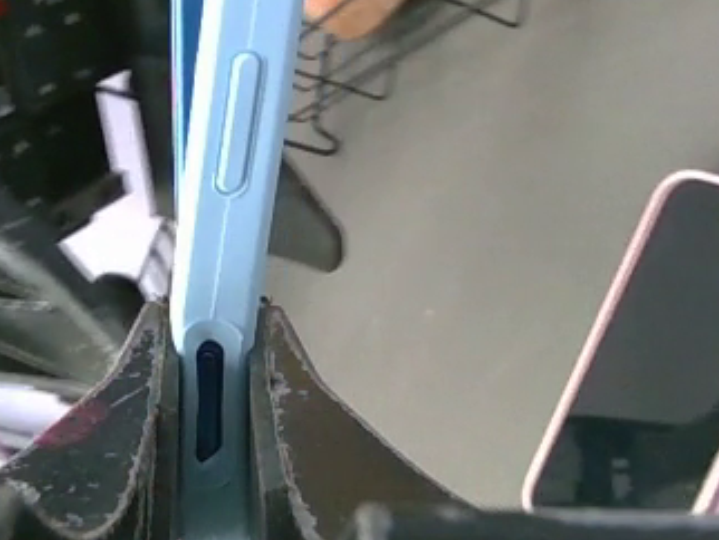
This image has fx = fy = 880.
which farther pixel [291, 512] vs pixel [204, 360]:
Pixel [204, 360]
pixel [686, 36] ↔ pixel [132, 262] distance:
67 cm
line length pixel [679, 259] to pixel [291, 512]:
29 cm
